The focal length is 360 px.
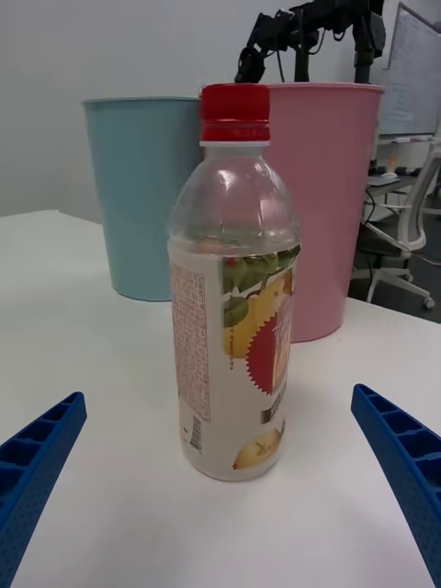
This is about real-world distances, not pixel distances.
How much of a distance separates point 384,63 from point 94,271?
12.060 feet

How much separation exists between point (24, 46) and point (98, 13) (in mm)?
344

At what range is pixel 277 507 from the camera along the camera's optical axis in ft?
0.646

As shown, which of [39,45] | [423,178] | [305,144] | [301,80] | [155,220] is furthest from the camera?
[423,178]

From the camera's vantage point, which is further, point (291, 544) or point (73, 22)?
point (73, 22)

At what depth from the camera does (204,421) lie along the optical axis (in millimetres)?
198

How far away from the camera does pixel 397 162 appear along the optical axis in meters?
3.565

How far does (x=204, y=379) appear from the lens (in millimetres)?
187

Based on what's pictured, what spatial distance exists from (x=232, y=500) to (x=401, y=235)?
218.1 cm

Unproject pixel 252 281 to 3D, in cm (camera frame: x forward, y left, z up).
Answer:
(16.1, -1.6, 0.7)

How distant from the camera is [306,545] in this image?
0.584 ft

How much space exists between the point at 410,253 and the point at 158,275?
201.2 centimetres

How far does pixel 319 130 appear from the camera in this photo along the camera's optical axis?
0.266 meters

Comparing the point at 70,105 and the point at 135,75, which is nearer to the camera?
the point at 70,105

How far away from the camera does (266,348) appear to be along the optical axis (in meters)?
0.179

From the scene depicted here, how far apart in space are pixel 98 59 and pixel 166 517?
170.1cm

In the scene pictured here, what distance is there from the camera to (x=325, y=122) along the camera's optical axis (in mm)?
264

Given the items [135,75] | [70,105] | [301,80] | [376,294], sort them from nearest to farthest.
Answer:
[301,80] → [70,105] → [135,75] → [376,294]

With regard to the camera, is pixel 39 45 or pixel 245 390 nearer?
pixel 245 390

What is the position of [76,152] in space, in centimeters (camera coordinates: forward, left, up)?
(147.8, 57.8, 59.8)

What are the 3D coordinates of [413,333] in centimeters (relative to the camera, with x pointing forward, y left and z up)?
(36.4, -20.0, -3.7)

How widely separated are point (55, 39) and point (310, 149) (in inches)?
58.13

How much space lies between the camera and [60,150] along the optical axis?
1427mm
